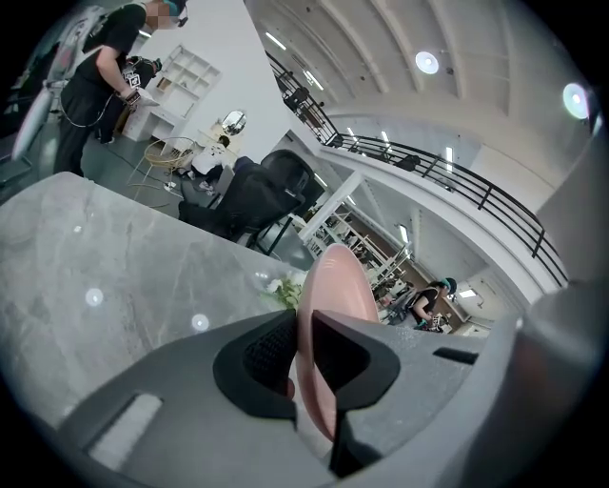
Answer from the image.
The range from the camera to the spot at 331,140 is 14.9 ft.
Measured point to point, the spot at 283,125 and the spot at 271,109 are 1.4 ft apart.
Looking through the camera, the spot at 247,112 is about 7.2 ft away.
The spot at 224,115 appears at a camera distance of 6.7 ft.
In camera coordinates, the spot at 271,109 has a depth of 7.7 ft.
